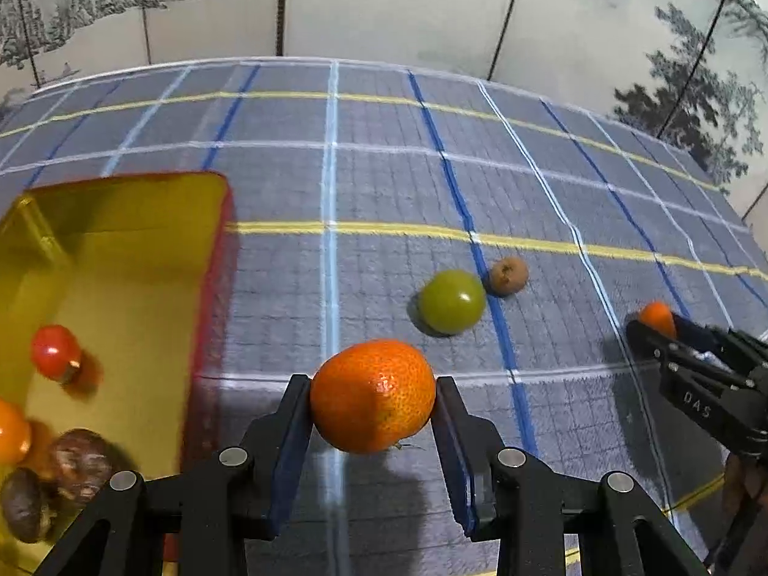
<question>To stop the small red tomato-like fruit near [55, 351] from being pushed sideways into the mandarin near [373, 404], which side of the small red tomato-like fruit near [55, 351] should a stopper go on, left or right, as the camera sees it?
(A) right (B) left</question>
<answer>(A) right</answer>
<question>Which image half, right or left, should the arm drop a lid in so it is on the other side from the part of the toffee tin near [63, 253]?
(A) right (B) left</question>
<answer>(A) right</answer>
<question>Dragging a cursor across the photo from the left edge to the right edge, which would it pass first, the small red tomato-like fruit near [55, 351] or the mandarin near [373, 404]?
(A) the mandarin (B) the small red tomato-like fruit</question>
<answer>(B) the small red tomato-like fruit</answer>
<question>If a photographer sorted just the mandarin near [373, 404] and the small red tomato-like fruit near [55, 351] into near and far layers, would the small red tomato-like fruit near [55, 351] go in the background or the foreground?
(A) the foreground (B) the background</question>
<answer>(B) the background</answer>
